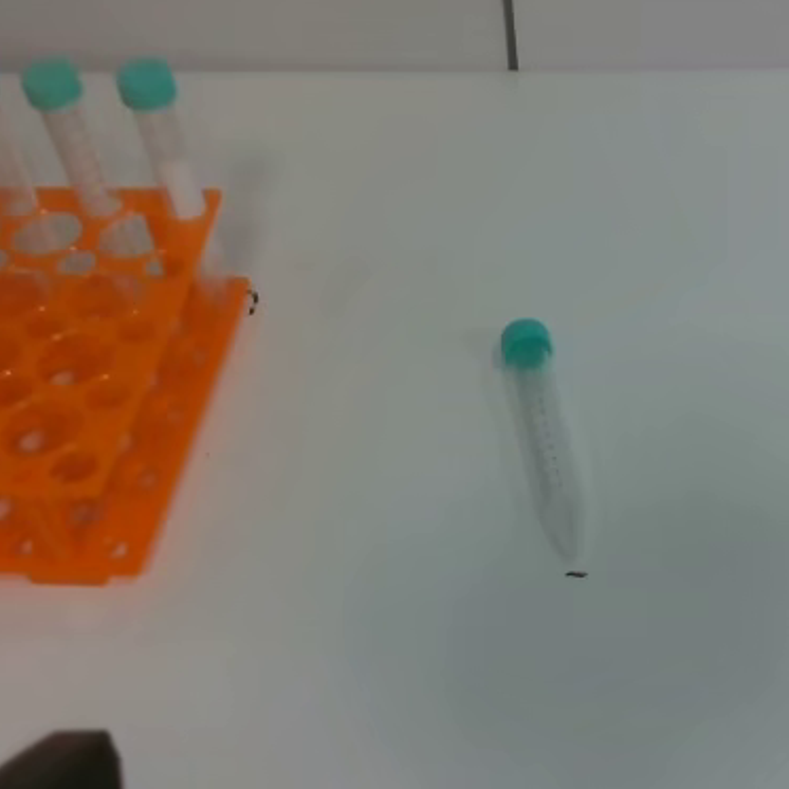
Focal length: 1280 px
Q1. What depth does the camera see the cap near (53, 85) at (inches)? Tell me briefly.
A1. The z-distance from the camera to the cap near (53, 85) is 19.7 inches.

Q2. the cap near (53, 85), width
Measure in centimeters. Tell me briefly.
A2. The real-world width of the cap near (53, 85) is close to 2.1 centimeters.

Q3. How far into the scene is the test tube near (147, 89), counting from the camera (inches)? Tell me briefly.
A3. The test tube near (147, 89) lies at roughly 19.7 inches from the camera.

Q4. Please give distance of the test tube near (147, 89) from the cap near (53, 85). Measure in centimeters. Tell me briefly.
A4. The distance from the test tube near (147, 89) to the cap near (53, 85) is 3.6 centimeters.

